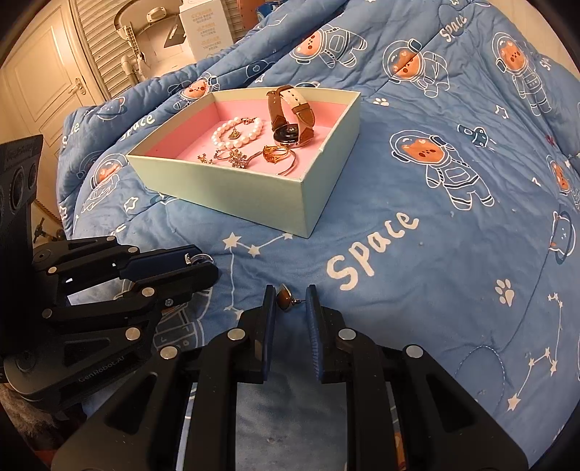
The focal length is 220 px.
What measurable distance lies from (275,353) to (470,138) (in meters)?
0.303

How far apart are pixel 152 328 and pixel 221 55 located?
439 mm

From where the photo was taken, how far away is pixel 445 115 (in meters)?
0.215

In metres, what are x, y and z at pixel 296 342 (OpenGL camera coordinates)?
(0.004, -0.058, -0.109)

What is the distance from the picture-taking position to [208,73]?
0.283 m

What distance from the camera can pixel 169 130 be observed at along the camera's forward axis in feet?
0.706

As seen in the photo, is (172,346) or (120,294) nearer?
(172,346)

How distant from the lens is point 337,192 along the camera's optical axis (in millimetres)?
166

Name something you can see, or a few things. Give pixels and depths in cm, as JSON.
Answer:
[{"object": "quilted blue bedspread", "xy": [417, 261], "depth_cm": 12.3}, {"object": "brown teardrop stud earring", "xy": [285, 297], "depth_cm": 12.1}]

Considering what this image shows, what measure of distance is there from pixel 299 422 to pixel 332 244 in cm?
10.8

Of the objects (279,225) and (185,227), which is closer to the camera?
(279,225)

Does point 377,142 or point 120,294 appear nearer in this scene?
point 120,294

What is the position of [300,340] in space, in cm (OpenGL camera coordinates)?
(0.6, -5.7, -11.0)

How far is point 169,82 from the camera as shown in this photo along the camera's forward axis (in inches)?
10.87

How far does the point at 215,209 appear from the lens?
0.173m

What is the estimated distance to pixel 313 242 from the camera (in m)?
0.144

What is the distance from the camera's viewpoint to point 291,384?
9.6 cm

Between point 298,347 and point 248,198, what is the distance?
9.3 centimetres
